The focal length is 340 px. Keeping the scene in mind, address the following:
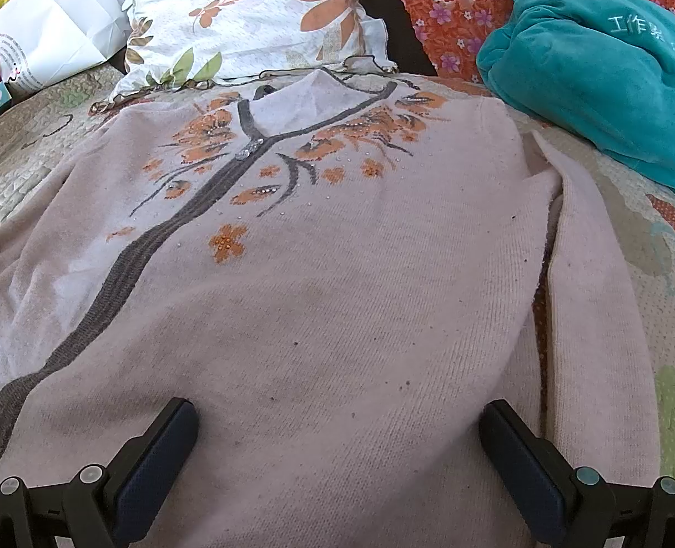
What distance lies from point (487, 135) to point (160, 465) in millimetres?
283

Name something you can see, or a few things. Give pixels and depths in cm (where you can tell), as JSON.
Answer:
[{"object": "floral pillow", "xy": [255, 4]}, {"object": "pink cardigan", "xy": [317, 309], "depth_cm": 12.7}]

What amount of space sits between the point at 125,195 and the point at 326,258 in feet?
0.551

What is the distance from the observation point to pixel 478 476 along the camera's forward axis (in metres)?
0.084

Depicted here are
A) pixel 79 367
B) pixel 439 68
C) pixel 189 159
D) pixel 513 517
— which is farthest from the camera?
pixel 439 68

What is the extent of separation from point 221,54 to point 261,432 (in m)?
0.470

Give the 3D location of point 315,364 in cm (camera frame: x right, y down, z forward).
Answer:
(-0.7, 3.0, 11.1)

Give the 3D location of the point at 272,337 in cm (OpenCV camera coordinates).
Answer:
(-2.3, 2.2, 11.8)

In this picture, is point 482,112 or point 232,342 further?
point 482,112

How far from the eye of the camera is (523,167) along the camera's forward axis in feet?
0.673

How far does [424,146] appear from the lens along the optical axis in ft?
0.733

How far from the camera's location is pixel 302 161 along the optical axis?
210 mm

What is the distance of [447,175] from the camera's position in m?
0.197

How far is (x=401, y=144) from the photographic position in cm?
22.2

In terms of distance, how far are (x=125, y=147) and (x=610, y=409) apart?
36.6 centimetres

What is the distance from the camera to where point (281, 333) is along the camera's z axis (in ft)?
0.392

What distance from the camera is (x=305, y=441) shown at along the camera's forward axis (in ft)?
0.294
